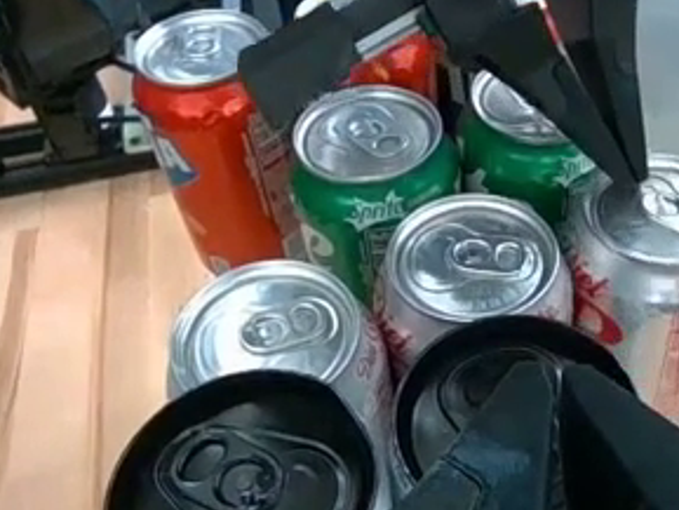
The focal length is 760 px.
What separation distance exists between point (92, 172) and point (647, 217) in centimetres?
56.2

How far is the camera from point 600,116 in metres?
0.235

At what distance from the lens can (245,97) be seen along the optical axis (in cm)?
33.0

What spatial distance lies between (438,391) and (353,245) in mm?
116

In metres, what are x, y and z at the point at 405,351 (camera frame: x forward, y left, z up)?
(0.235, -0.021, -0.030)

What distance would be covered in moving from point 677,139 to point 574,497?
2.044m

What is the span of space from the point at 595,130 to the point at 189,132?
0.172 meters

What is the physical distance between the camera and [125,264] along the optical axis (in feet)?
2.102

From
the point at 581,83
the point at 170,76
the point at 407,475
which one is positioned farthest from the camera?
the point at 170,76

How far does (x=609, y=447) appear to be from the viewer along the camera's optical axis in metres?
0.074

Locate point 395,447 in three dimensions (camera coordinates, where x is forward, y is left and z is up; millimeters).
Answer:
(163, -12, -41)

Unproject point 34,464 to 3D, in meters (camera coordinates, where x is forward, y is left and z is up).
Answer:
(0.528, 0.190, -0.134)

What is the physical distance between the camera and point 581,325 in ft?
0.837

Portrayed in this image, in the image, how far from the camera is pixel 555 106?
0.751 ft

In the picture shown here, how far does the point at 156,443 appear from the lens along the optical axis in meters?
0.169

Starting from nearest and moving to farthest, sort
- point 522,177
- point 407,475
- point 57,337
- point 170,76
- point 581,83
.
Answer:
point 407,475 < point 581,83 < point 522,177 < point 170,76 < point 57,337

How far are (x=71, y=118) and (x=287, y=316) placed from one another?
50.0 centimetres

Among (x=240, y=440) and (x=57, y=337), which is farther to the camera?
(x=57, y=337)

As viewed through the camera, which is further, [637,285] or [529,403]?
[637,285]

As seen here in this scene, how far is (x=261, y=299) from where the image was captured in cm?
24.1

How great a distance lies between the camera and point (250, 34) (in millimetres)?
344

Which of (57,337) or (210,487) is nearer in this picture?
(210,487)

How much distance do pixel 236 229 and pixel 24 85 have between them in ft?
1.110
